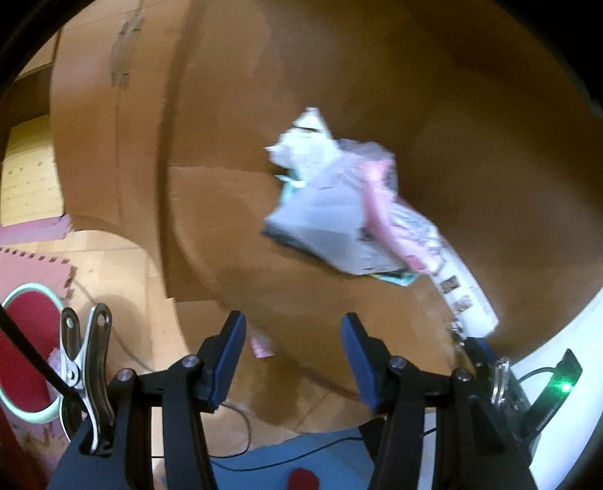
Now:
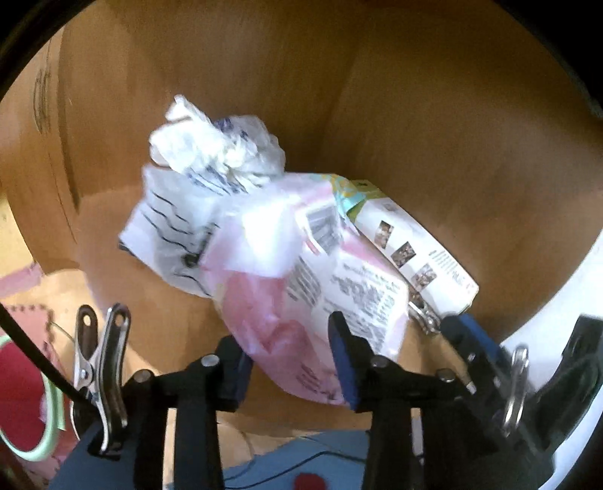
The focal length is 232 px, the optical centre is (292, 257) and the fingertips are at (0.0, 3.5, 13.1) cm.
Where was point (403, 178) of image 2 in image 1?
[459, 223]
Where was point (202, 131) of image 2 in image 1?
[328, 145]
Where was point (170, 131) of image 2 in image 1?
[300, 137]
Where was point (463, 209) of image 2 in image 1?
[499, 256]
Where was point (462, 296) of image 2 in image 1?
[487, 324]
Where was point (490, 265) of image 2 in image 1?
[511, 304]
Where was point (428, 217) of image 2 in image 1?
[472, 258]
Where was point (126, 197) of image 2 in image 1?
[217, 178]
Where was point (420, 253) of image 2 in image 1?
[463, 285]
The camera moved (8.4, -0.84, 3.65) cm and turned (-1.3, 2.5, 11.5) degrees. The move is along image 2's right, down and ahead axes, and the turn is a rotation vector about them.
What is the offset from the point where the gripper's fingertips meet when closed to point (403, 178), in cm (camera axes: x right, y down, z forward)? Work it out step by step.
Same point in image 1: (459, 223)
Lens distortion: too large to triangulate
Depth by eye ≈ 25.8 cm
Right of the camera ≈ 14.2 cm
Down from the camera ≈ -10.1 cm
Offset = (right, down, depth) - fingertips = (14.2, -10.1, 25.8) - (0.0, 3.5, 13.1) = (14.2, -13.6, 12.7) cm
Between the fingers? no
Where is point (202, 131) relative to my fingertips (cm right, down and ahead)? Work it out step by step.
Same point in image 1: (328, 145)
Lens distortion: too large to triangulate
Depth by eye ≈ 17.1 cm
Right of the camera ≈ -7.9 cm
Down from the camera ≈ -11.1 cm
Offset = (right, down, depth) - fingertips = (-7.9, -11.1, 17.1) - (0.0, 3.5, 13.1) = (-7.9, -14.6, 4.0) cm
Between the fingers? no
